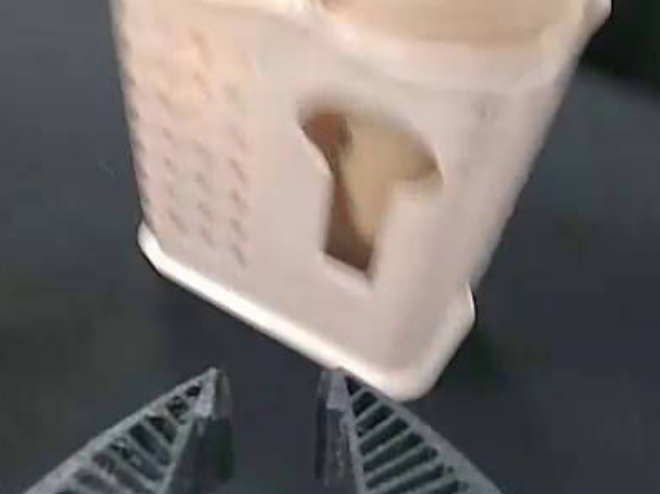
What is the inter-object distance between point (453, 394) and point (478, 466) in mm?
28

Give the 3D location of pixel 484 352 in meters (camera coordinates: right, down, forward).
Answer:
(0.060, 0.041, 0.301)

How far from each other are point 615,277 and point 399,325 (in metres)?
0.103

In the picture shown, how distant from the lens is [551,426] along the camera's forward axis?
0.935 feet

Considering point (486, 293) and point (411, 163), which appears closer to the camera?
point (411, 163)

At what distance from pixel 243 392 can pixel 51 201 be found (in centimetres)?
12.5

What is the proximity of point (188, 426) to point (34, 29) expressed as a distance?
34.7 cm

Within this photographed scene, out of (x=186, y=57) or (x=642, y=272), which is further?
(x=642, y=272)

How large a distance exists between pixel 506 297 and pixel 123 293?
156 millimetres

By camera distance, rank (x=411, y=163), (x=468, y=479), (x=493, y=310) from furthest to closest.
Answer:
(x=493, y=310), (x=411, y=163), (x=468, y=479)

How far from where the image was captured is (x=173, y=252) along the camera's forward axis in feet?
1.041

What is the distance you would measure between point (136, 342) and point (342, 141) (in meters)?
0.115

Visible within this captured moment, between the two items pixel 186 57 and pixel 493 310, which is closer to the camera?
pixel 186 57

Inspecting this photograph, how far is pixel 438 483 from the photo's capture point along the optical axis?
0.102m

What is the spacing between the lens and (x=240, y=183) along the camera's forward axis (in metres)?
0.276

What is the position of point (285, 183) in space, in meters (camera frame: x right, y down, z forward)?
(-0.016, -0.022, 0.265)

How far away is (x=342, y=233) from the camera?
272 millimetres

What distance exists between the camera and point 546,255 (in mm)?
332

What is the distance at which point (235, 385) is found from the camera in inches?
11.14

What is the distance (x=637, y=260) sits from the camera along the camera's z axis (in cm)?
33.4

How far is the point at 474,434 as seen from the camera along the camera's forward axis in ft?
0.920

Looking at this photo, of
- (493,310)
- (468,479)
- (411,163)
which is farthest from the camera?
(493,310)

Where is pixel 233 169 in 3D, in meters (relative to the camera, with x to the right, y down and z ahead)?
(-0.035, -0.028, 0.272)
